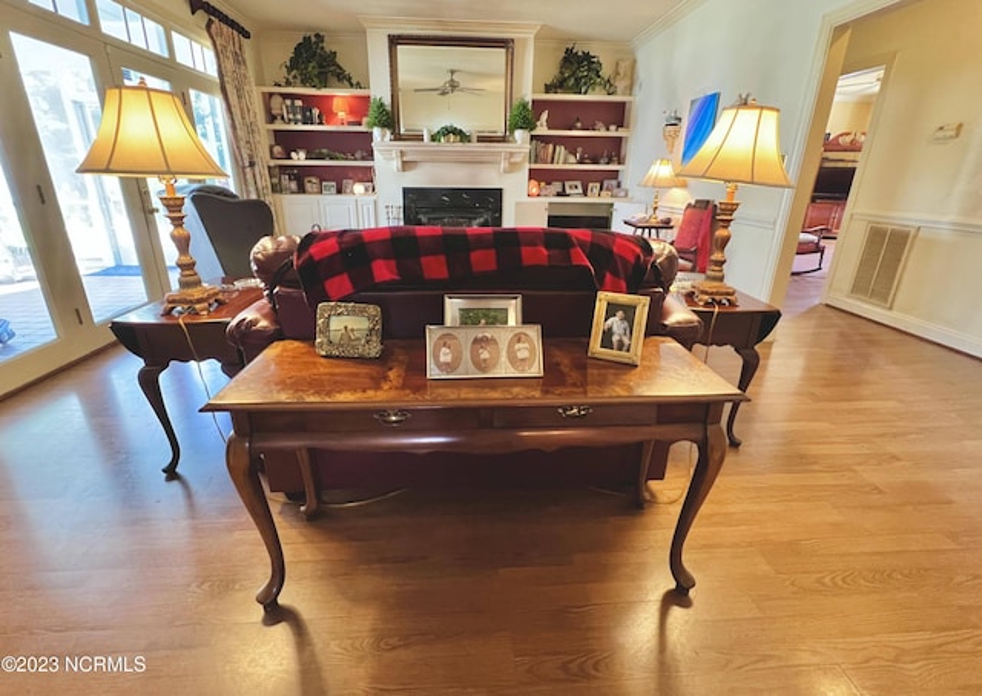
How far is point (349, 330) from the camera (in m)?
1.226
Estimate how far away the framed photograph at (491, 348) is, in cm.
113.3
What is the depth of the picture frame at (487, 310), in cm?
120.9
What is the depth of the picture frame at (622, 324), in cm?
121.0
